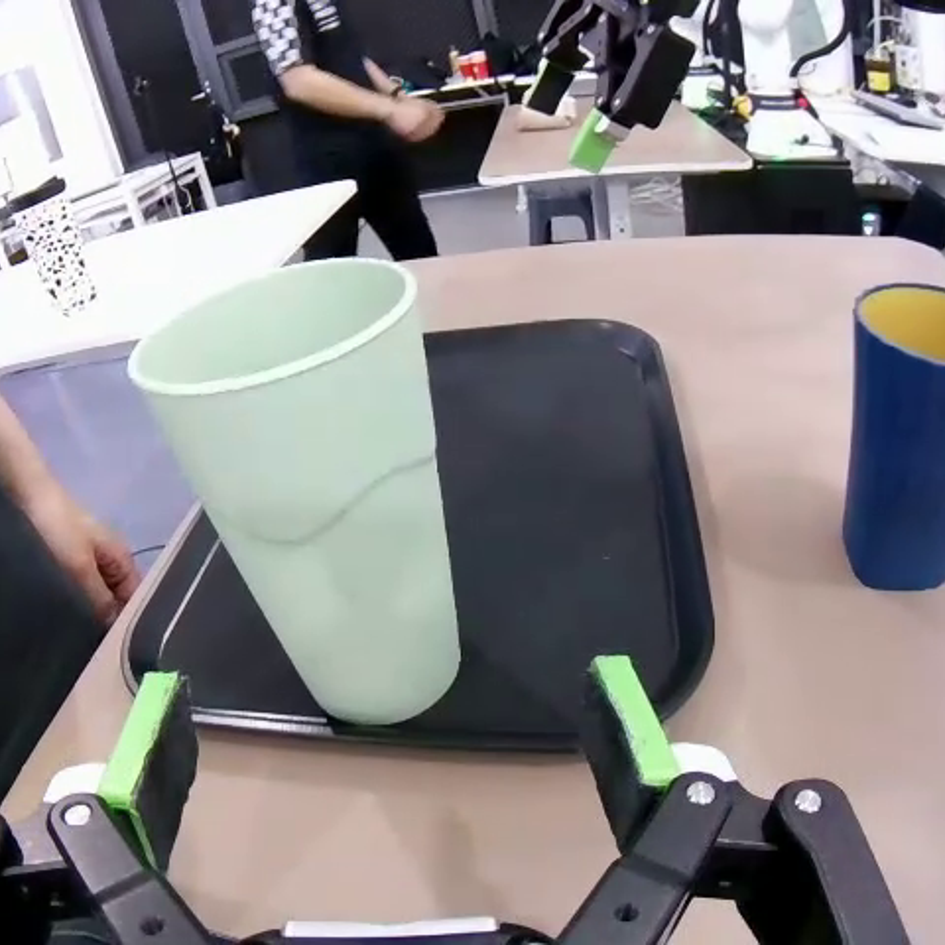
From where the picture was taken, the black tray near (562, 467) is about 379 millimetres away.
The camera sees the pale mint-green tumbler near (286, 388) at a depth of 163 millimetres.
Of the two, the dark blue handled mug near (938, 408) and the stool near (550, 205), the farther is the stool.
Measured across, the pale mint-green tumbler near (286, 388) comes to 71 millimetres.
